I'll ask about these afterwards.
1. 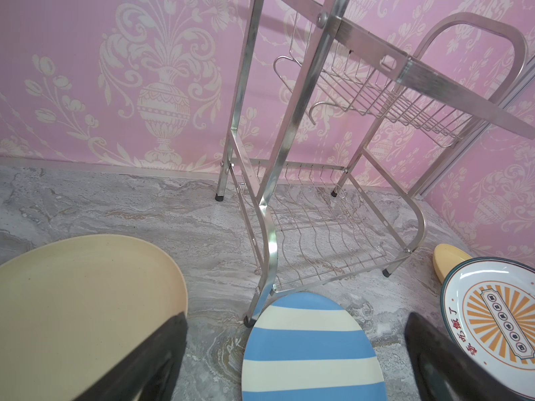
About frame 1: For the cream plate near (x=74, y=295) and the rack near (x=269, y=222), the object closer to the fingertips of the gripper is the rack.
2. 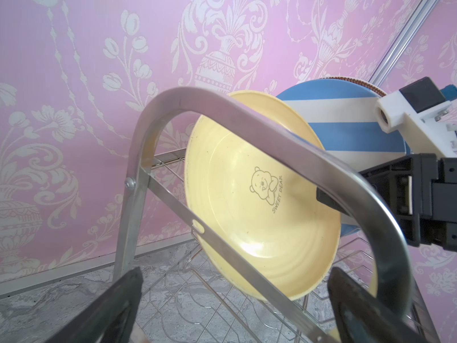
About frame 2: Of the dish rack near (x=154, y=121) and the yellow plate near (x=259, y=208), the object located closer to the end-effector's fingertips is the dish rack.
